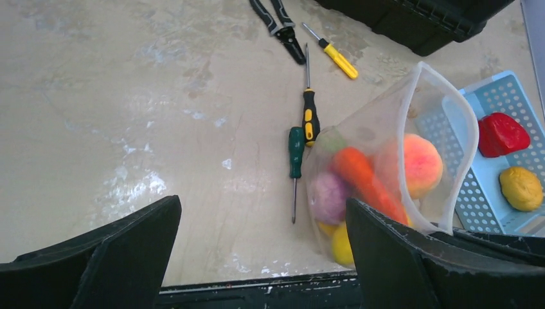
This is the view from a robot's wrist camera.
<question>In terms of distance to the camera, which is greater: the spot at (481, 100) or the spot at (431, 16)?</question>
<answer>The spot at (481, 100).</answer>
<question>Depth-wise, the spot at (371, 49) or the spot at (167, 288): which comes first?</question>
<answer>The spot at (167, 288).</answer>
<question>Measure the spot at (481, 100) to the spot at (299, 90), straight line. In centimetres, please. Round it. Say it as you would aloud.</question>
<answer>Forty-three centimetres.</answer>
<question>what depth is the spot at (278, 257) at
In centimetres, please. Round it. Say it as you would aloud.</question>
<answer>Forty-five centimetres.</answer>
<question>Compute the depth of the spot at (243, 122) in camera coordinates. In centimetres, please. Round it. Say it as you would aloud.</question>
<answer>Forty-seven centimetres.</answer>
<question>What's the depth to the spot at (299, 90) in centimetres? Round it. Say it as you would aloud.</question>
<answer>Fifty-one centimetres.</answer>
